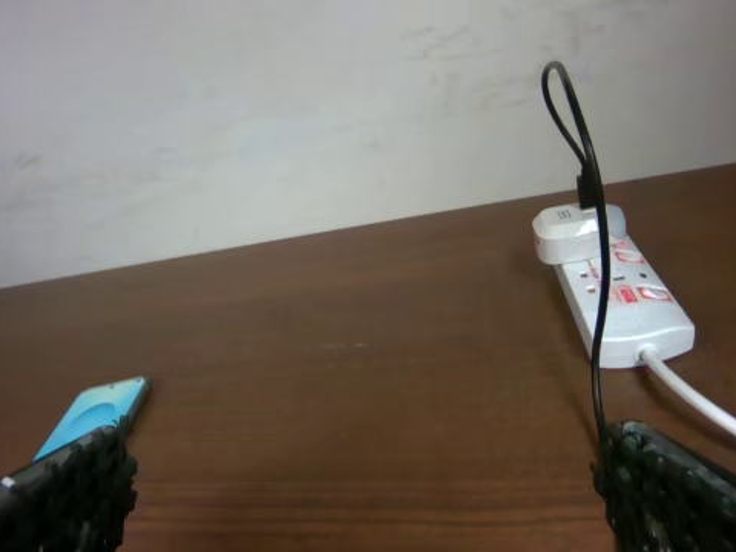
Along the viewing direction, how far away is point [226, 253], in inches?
26.1 inches.
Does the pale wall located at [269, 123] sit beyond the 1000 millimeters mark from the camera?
Nope.
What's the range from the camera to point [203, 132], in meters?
0.604 meters.
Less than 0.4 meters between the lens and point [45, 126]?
Nope.
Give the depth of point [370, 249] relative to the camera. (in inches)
22.7 inches.
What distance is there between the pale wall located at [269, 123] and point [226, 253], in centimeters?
18.3 centimeters.
